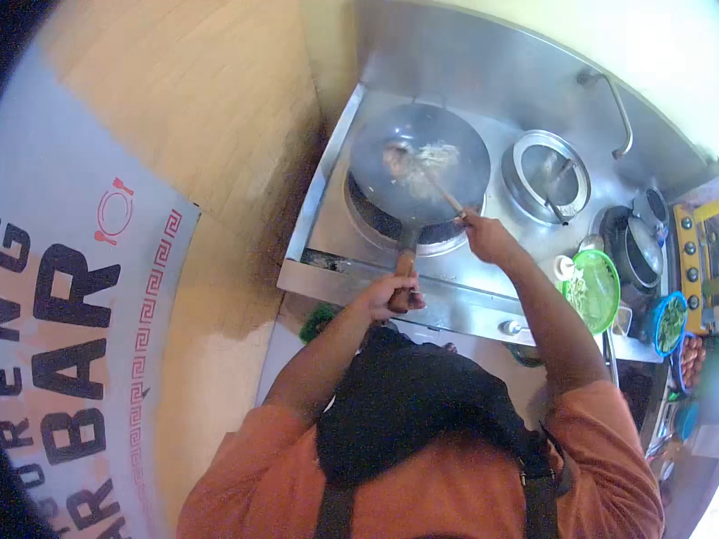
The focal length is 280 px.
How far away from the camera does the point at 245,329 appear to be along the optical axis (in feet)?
3.366

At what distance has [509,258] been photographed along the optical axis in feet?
1.240

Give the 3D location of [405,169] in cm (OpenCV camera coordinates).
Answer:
(12.0, -27.3, 71.7)

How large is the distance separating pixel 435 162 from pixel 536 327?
1.683ft

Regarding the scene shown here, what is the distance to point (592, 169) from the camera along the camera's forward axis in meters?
0.677

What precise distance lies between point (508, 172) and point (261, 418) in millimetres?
874

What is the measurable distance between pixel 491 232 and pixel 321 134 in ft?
3.058

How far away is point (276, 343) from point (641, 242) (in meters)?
1.622

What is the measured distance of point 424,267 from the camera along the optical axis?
2.253 feet

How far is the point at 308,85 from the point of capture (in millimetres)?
905

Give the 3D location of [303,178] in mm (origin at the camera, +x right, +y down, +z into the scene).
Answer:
(-238, -374, 1089)

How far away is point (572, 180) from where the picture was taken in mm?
672

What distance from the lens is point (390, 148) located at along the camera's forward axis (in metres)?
0.657

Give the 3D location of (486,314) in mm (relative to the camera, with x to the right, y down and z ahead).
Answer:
(346, 125, 701)

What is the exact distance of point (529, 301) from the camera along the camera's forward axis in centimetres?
34.9

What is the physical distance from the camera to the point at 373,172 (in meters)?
0.665
